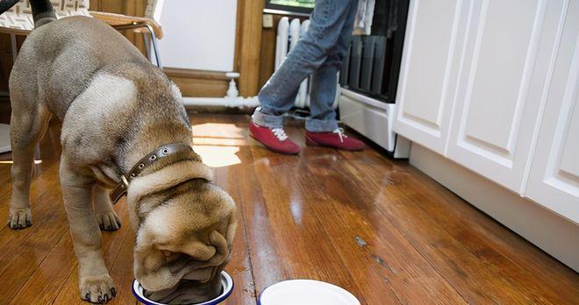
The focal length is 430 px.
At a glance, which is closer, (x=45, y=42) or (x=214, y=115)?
(x=45, y=42)

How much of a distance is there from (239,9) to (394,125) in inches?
64.9

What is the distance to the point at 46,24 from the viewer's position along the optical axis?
3.93 ft

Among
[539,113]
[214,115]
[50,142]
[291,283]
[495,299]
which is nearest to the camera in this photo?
[291,283]

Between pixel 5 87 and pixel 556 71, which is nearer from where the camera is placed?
pixel 556 71

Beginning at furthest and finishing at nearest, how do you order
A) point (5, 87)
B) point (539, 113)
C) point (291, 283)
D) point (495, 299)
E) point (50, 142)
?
point (5, 87) → point (50, 142) → point (539, 113) → point (495, 299) → point (291, 283)

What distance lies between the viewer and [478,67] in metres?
1.69

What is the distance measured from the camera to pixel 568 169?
1.23 meters

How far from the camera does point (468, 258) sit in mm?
1326

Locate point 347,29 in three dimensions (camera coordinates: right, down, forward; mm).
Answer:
(324, -685, 2414)

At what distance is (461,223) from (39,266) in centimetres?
136

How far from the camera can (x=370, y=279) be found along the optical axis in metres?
1.16

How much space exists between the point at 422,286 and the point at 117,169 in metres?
0.82

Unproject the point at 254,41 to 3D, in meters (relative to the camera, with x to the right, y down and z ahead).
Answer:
(-0.27, -0.85, 3.33)

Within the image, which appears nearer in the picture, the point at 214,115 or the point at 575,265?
the point at 575,265

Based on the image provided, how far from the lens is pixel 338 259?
4.12 feet

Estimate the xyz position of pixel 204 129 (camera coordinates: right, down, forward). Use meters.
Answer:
(-0.55, -0.15, 2.84)

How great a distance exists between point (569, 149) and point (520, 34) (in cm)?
45

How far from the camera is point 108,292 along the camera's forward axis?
994mm

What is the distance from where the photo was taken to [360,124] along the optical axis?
279cm

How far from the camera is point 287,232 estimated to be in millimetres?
1402

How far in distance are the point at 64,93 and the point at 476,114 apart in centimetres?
141

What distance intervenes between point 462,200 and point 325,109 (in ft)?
3.30
